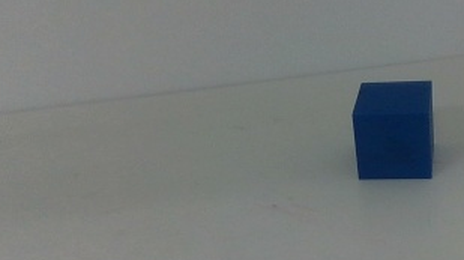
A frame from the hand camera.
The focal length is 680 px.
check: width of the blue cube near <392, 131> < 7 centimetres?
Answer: Yes
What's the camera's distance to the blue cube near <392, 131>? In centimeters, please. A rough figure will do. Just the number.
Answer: 43
